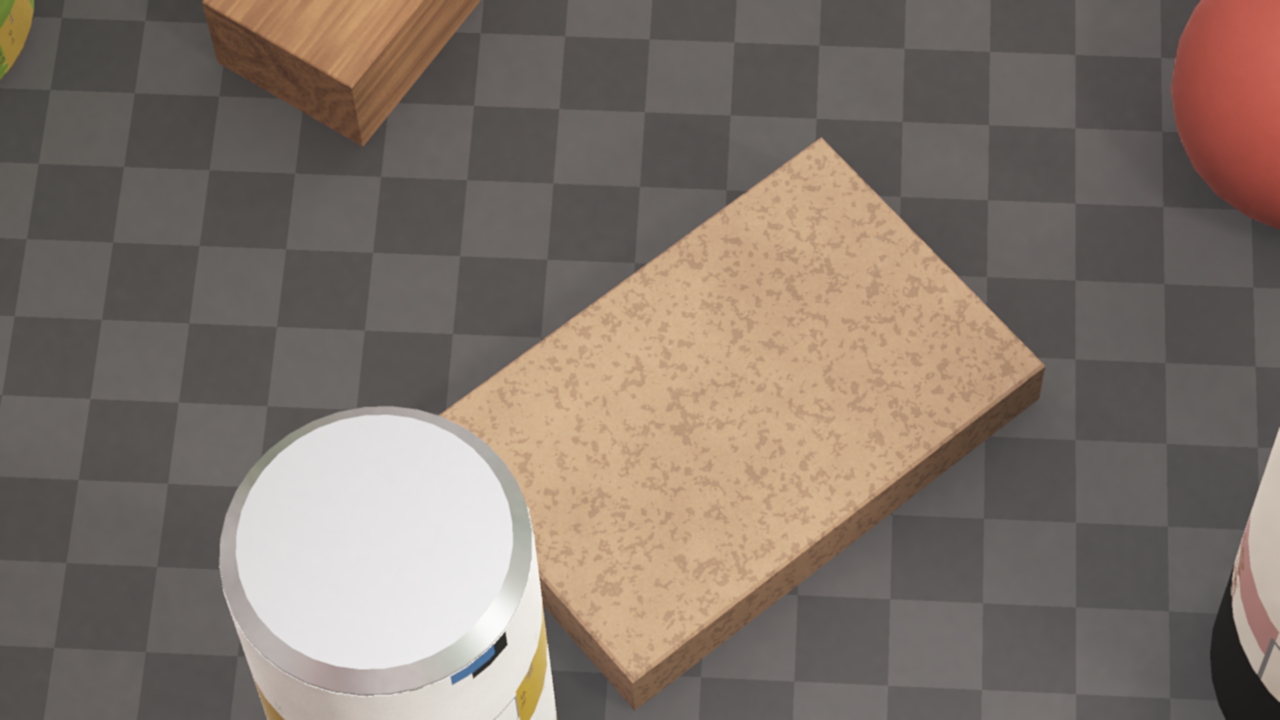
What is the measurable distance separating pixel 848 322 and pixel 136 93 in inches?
8.05

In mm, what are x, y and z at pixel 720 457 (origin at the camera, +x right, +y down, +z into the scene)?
(20, 24, 824)

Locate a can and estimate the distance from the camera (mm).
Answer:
[387,575], 701 mm

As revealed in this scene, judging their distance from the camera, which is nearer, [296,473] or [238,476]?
[296,473]

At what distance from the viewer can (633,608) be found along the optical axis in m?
0.806

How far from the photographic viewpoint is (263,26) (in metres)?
0.871

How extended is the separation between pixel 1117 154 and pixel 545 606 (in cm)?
19.5

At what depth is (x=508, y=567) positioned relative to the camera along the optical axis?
0.701 m

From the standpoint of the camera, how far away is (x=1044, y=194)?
87.8 centimetres

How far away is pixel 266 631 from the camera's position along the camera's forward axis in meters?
0.697

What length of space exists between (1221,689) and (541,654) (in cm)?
17.2

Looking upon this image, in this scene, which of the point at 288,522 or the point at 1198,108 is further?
the point at 1198,108

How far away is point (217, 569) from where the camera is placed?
0.835 m

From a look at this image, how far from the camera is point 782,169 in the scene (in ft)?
2.821

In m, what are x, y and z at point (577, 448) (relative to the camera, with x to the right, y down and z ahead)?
(-0.015, 0.022, 0.826)

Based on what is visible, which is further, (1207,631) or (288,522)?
(1207,631)

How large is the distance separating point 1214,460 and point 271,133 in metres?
0.260

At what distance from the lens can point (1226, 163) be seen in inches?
32.83
